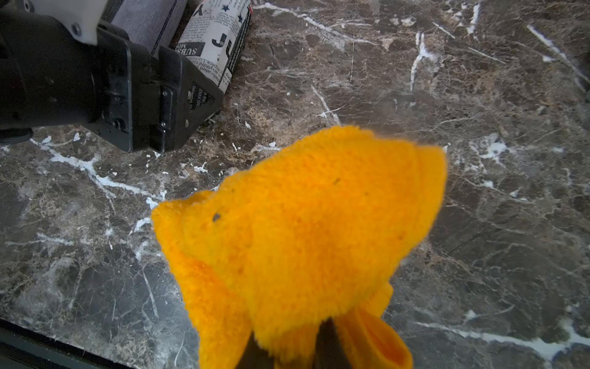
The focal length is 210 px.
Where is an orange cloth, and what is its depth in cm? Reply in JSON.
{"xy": [285, 249], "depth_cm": 6.3}
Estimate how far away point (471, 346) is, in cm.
17.5
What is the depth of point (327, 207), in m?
0.065
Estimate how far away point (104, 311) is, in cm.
20.6
